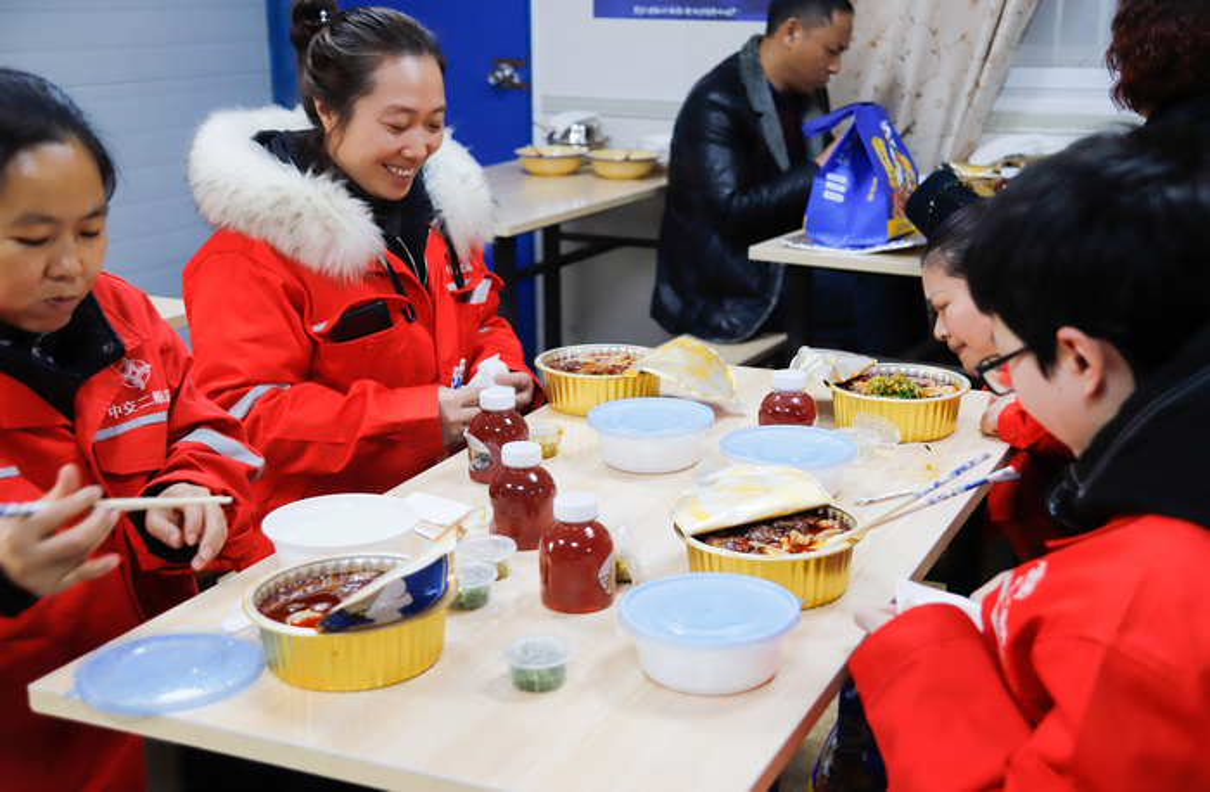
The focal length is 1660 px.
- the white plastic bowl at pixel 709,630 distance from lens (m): 1.49
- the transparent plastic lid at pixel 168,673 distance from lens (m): 1.51
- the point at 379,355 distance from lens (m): 2.28
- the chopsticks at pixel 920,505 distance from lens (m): 1.71
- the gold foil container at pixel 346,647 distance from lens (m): 1.47
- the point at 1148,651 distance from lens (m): 1.27
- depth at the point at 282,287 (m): 2.18
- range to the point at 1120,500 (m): 1.35
